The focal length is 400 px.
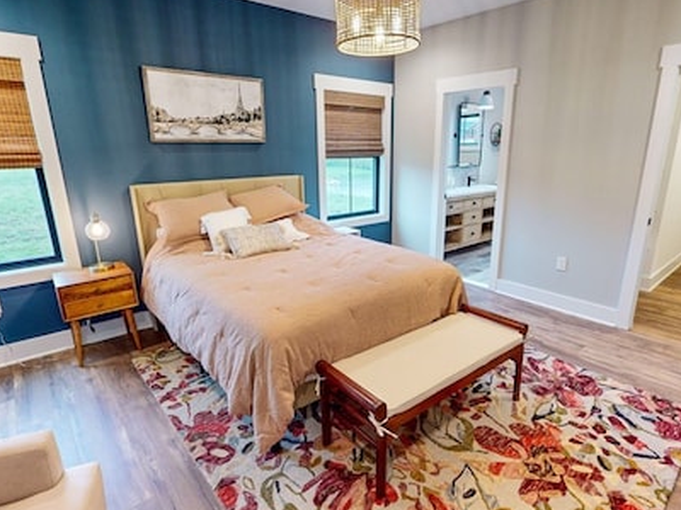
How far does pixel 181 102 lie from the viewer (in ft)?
10.8

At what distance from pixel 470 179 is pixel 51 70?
550cm

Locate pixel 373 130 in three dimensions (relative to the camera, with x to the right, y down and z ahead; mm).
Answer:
(404, -1455, 4634)

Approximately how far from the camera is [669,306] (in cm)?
362

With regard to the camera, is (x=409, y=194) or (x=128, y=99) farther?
(x=409, y=194)

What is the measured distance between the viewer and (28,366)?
2868mm

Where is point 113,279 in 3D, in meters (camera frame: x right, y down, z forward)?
(-1.55, 0.17, 2.83)

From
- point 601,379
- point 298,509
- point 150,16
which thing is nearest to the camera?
point 298,509

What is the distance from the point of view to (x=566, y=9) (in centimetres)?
311

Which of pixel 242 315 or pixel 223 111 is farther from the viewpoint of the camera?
pixel 223 111

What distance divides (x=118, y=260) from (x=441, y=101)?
3.41m

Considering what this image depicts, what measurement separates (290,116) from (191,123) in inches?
38.1

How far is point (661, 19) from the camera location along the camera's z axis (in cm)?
267

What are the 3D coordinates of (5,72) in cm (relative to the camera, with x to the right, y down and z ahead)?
(-209, -115, 264)

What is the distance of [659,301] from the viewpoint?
12.3 feet

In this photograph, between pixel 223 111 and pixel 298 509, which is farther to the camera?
pixel 223 111

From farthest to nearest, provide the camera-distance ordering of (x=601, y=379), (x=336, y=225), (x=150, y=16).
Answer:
(x=336, y=225)
(x=150, y=16)
(x=601, y=379)

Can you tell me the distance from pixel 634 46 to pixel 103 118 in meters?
3.92

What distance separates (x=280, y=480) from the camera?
1825 millimetres

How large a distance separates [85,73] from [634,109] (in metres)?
3.98

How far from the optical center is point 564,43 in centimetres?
317

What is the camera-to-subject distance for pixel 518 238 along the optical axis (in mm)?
3805

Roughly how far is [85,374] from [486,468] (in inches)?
100
